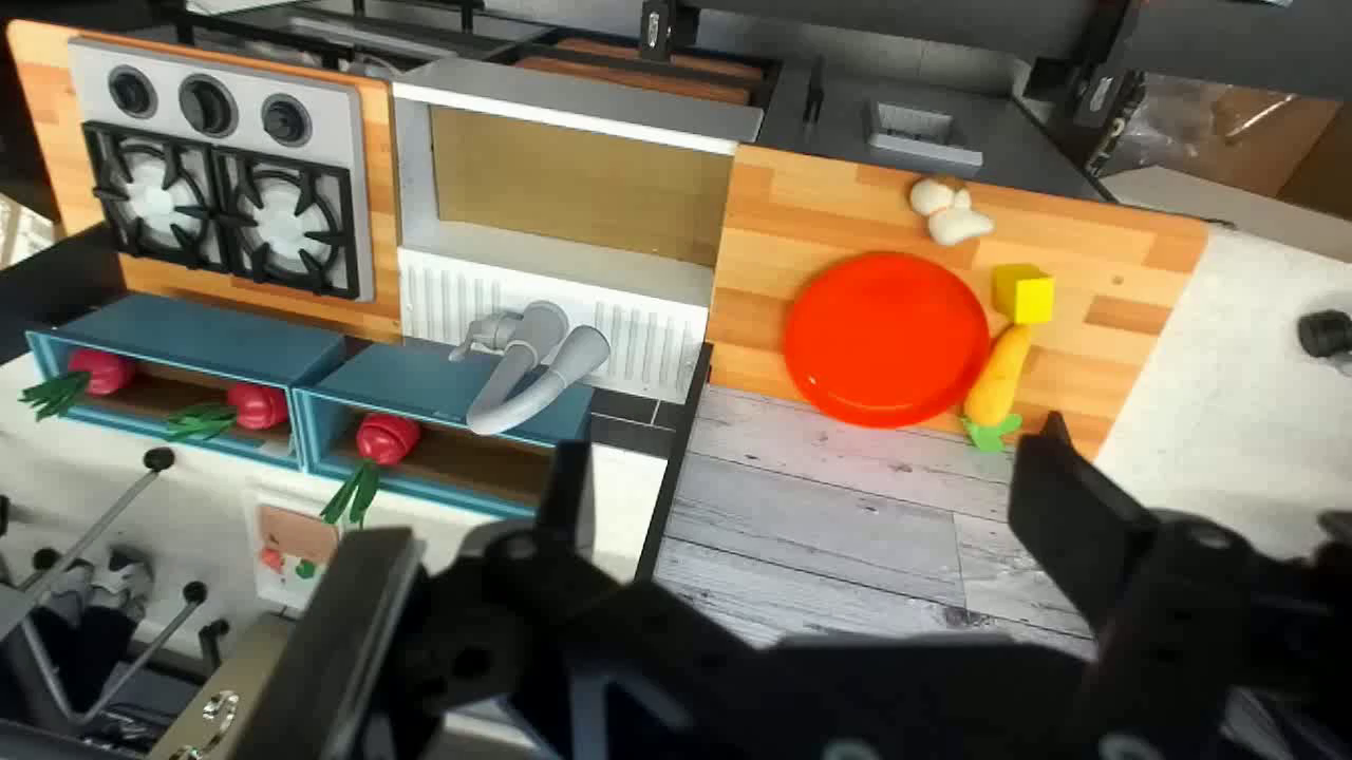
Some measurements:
Operator: When carrying the yellow block @ (1020, 283) past obstacles, does the arm need more clearance than with the orange-red plate @ (884, 336)?
Robot: no
Operator: Comparing the orange-red plate @ (884, 336) with the yellow block @ (1020, 283), is it an error to call the orange-red plate @ (884, 336) the larger one?
Robot: no
